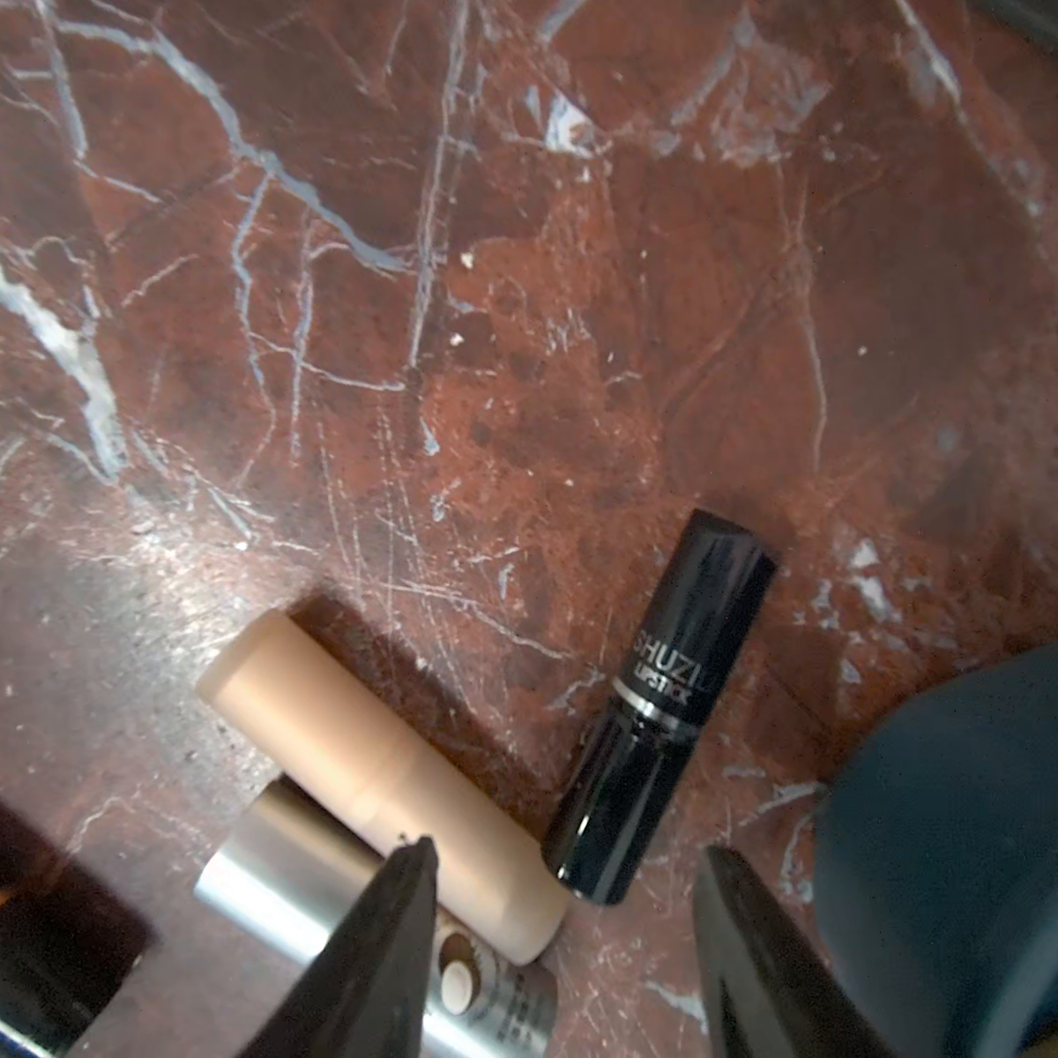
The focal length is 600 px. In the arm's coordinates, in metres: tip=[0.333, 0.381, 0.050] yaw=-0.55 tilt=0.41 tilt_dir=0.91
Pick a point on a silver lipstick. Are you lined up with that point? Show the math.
Silver lipstick: pixel (284, 880)
Where the gripper would land: (554, 761)
Error right in the picture ≈ -0.054 m
Error up in the picture ≈ -0.014 m
Picture right, in the arm's axes = (cos(yaw), sin(yaw)) = (cos(-0.55), sin(-0.55)) = (0.853, -0.523)
Picture up, in the arm's axes = (-sin(yaw), cos(yaw)) = (0.523, 0.853)
Move = error right * picture right + error up * picture up = -0.054 * (0.853, -0.523) + (-0.014) * (0.523, 0.853) = (-0.053, 0.016) m
Target = tip + move = (0.333, 0.381) + (-0.053, 0.016) = (0.280, 0.397) m
Length of the move = sqrt((-0.053)^2 + 0.016^2) = 0.055 m
Lined up (within 0.02 m)? 0.055 >= 0.02, so no
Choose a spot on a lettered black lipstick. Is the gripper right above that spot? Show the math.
Lettered black lipstick: pixel (659, 705)
Where the gripper would land: (554, 761)
Error right in the picture ≈ 0.020 m
Error up in the picture ≈ 0.018 m
Picture right, in the arm's axes = (cos(yaw), sin(yaw)) = (cos(-0.55), sin(-0.55)) = (0.853, -0.523)
Picture up, in the arm's axes = (-sin(yaw), cos(yaw)) = (0.523, 0.853)
Move = error right * picture right + error up * picture up = 0.020 * (0.853, -0.523) + 0.018 * (0.523, 0.853) = (0.026, 0.005) m
Target = tip + move = (0.333, 0.381) + (0.026, 0.005) = (0.359, 0.386) m
Length of the move = sqrt(0.026^2 + 0.005^2) = 0.026 m
Lined up (within 0.02 m)? 0.026 >= 0.02, so no
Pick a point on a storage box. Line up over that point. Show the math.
Storage box: pixel (1016, 778)
Where the gripper would land: (554, 761)
Error right in the picture ≈ 0.070 m
Error up in the picture ≈ 0.016 m (measured parallel to the ground, though from here the point appears below the landing spot)
Picture right, in the arm's axes = (cos(yaw), sin(yaw)) = (cos(-0.55), sin(-0.55)) = (0.853, -0.523)
Picture up, in the arm's axes = (-sin(yaw), cos(yaw)) = (0.523, 0.853)
Move = error right * picture right + error up * picture up = 0.070 * (0.853, -0.523) + 0.016 * (0.523, 0.853) = (0.068, -0.023) m
Target = tip + move = (0.333, 0.381) + (0.068, -0.023) = (0.401, 0.358) m
Length of the move = sqrt(0.068^2 + (-0.023)^2) = 0.072 m
Lined up before the move (within 0.02 m)? 0.072 >= 0.02, so no
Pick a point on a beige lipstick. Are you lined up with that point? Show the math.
Beige lipstick: pixel (374, 778)
Where the gripper would land: (554, 761)
Error right in the picture ≈ -0.036 m
Error up in the picture ≈ 0.004 m
Picture right, in the arm's axes = (cos(yaw), sin(yaw)) = (cos(-0.55), sin(-0.55)) = (0.853, -0.523)
Picture up, in the arm's axes = (-sin(yaw), cos(yaw)) = (0.523, 0.853)
Move = error right * picture right + error up * picture up = -0.036 * (0.853, -0.523) + 0.004 * (0.523, 0.853) = (-0.029, 0.022) m
Target = tip + move = (0.333, 0.381) + (-0.029, 0.022) = (0.304, 0.403) m
Length of the move = sqrt((-0.029)^2 + 0.022^2) = 0.036 m
Lined up (within 0.02 m)? 0.036 >= 0.02, so no
